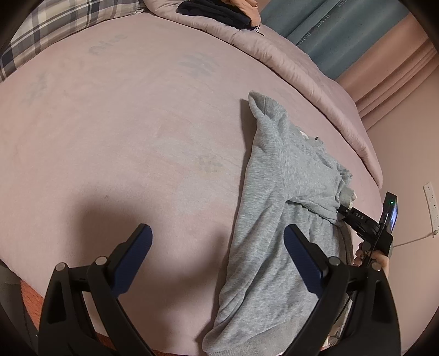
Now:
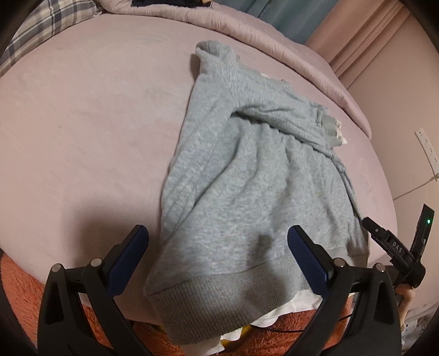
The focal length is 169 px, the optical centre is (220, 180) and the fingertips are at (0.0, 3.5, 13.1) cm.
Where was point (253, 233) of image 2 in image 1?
[273, 307]
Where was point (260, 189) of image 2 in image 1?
[286, 275]
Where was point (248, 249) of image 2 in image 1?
[268, 317]
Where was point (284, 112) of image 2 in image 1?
[318, 196]
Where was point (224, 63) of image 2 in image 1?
[281, 140]
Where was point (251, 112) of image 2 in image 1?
[294, 199]
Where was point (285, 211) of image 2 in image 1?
[299, 293]
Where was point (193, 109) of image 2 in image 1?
[249, 200]
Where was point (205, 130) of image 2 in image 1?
[262, 238]
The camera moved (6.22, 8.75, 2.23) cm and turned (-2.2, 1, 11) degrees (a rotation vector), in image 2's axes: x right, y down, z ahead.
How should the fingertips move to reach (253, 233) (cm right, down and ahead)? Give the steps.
Same point in image 1: (273, 307)
Lens distortion: too large to triangulate
Estimated depth ≈ 13.8 cm
Right of the camera ≈ 2.8 cm
Down from the camera ≈ 4.6 cm
Offset = (right, down, depth) - fingertips = (2.8, 4.6, 13.8) - (0.0, 3.5, 13.1) = (2.8, 1.1, 0.7) cm
Is that point where the fingertips would close? maybe
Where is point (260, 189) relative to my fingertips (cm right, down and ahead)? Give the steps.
Same point in image 1: (286, 275)
Lens distortion: too large to triangulate
Estimated depth ≈ 16.1 cm
Right of the camera = (x - centre x) * depth / focal length = (260 - 220) * 16.1 / 169 = 3.8 cm
Down from the camera = (y - centre y) * depth / focal length = (189 - 180) * 16.1 / 169 = 0.9 cm
Offset = (right, down, depth) - fingertips = (3.8, 0.9, 16.1) - (0.0, 3.5, 13.1) = (3.8, -2.6, 3.0) cm
Is that point where the fingertips would close? no
